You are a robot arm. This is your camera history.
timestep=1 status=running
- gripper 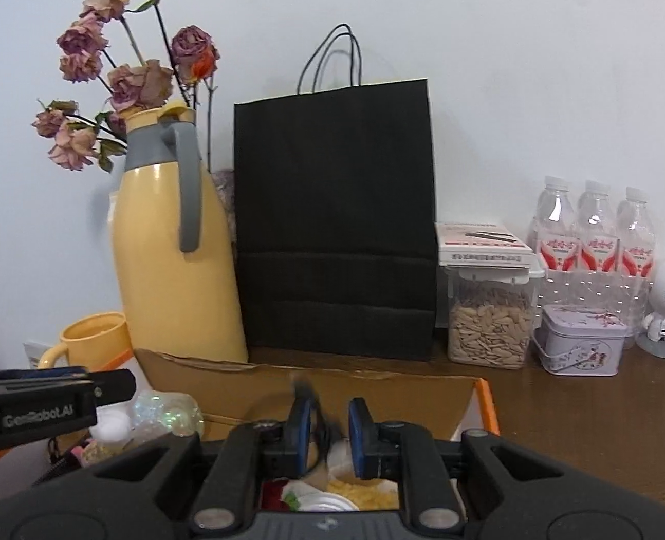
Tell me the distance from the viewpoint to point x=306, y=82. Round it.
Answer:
~52cm
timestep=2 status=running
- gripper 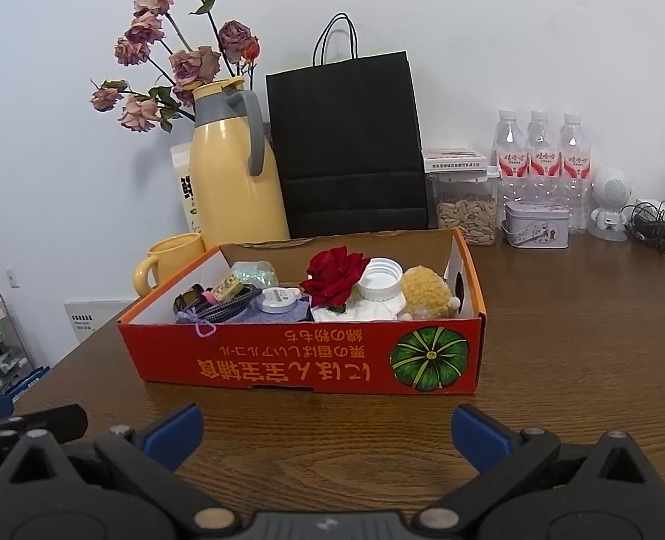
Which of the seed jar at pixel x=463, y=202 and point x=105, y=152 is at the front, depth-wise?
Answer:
the seed jar at pixel x=463, y=202
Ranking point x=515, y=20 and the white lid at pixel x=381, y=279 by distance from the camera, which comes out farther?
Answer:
point x=515, y=20
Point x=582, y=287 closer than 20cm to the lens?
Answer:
no
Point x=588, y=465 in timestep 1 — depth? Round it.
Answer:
~24cm
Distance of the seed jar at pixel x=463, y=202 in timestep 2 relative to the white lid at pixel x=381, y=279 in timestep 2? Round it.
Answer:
~34cm
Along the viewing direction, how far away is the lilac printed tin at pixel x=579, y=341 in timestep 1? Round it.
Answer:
~37cm
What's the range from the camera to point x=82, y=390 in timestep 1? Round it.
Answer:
~12cm
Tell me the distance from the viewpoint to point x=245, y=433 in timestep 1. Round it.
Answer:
~8cm
